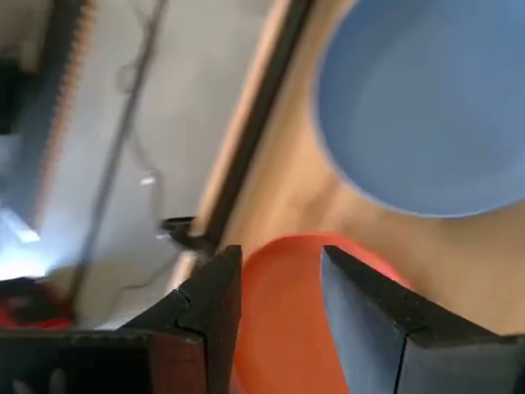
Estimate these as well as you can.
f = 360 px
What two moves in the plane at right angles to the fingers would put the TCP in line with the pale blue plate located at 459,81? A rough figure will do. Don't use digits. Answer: right one hundred fifty millimetres and up forty-nine millimetres
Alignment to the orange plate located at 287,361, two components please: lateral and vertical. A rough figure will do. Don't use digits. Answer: right twenty-two millimetres and down two hundred ten millimetres
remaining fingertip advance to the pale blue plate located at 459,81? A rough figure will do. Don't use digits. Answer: one hundred ninety-three millimetres
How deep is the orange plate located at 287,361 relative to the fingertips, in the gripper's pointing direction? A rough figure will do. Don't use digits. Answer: one hundred seventy-three millimetres
